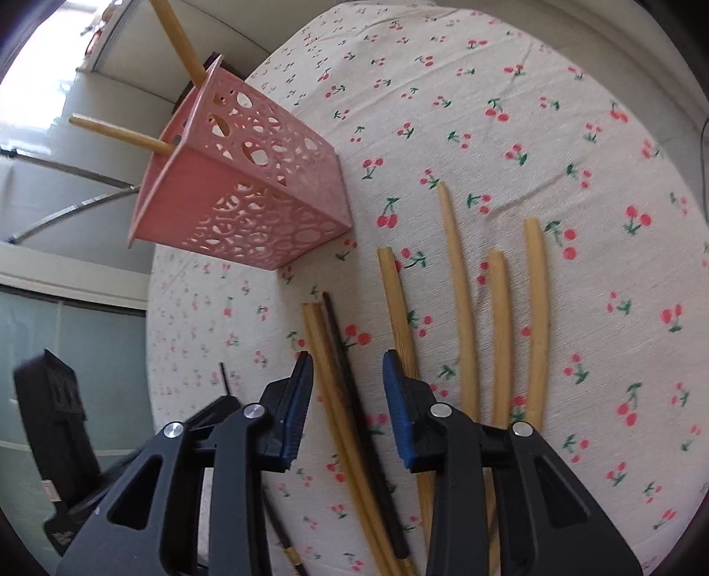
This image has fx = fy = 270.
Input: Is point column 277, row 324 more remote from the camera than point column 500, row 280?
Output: yes
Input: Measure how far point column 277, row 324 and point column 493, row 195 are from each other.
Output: 0.146 metres
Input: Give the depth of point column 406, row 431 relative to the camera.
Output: 0.068 metres
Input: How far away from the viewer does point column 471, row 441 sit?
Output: 0.058 metres
